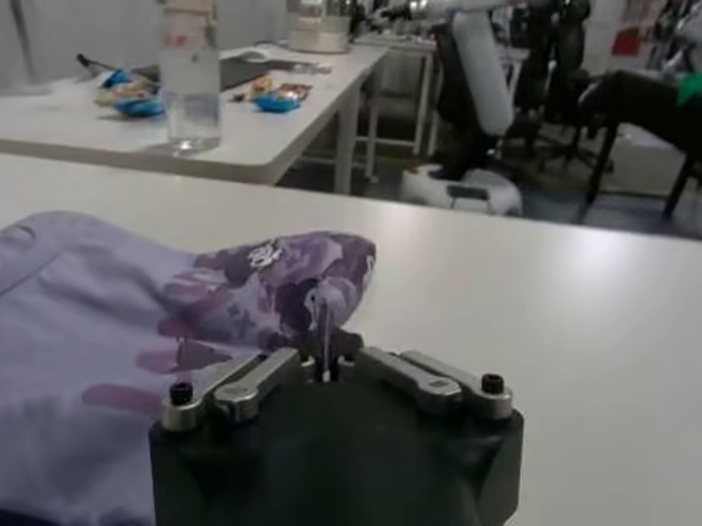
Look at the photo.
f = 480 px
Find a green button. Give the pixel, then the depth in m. The camera can't see the green button from here.
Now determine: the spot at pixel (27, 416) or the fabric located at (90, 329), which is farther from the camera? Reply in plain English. I'd go with the fabric located at (90, 329).
